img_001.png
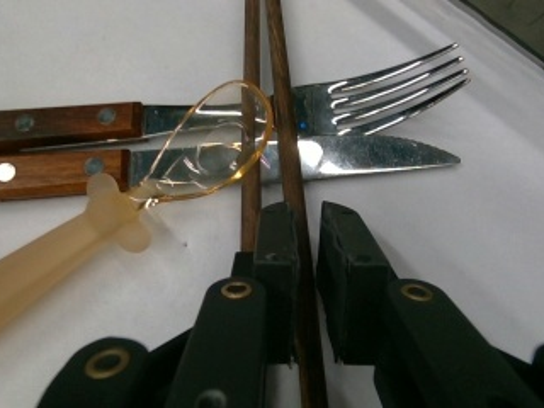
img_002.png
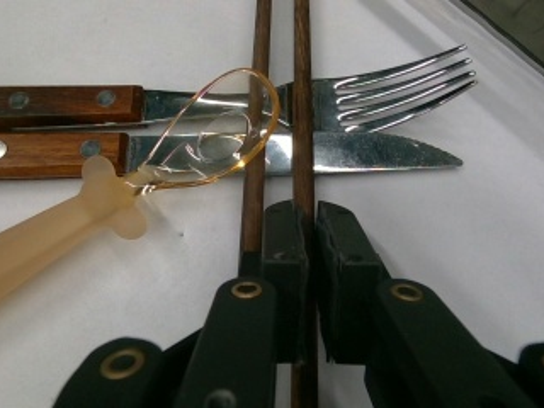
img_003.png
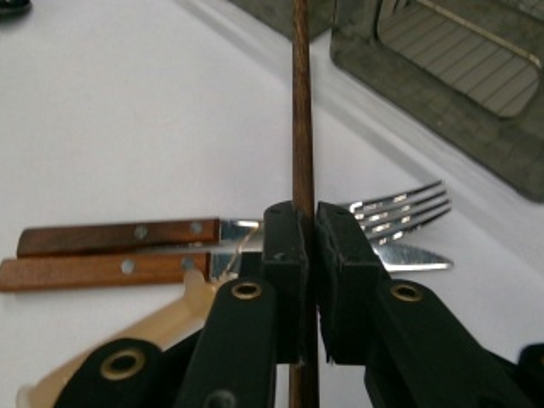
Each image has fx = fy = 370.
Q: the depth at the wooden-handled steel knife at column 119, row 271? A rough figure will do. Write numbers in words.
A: six inches
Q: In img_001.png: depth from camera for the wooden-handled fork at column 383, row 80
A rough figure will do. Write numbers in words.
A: five inches
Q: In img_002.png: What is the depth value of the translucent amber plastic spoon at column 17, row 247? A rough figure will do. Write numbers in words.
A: four inches
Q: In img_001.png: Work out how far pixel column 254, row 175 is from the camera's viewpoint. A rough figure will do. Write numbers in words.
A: five inches
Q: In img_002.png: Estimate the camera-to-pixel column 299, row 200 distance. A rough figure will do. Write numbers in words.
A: four inches
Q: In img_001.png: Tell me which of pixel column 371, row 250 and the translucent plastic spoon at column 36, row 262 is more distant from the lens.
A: the translucent plastic spoon at column 36, row 262
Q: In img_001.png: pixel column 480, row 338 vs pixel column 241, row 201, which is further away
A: pixel column 241, row 201
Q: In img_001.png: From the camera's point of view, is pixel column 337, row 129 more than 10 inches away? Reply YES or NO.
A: NO
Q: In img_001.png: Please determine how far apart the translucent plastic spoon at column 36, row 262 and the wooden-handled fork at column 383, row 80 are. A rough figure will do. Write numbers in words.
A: five inches
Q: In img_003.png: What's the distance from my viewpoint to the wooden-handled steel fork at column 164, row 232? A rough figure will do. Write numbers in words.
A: seven inches
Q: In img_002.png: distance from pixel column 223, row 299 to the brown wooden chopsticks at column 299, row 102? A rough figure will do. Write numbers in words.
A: three inches
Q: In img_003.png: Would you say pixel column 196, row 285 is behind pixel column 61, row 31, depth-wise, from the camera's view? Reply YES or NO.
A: NO
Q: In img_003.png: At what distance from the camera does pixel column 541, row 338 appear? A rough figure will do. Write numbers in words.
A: six inches
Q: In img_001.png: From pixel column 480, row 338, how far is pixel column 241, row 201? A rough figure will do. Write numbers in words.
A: three inches
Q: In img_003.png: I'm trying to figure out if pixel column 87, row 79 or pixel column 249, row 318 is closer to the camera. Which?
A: pixel column 249, row 318
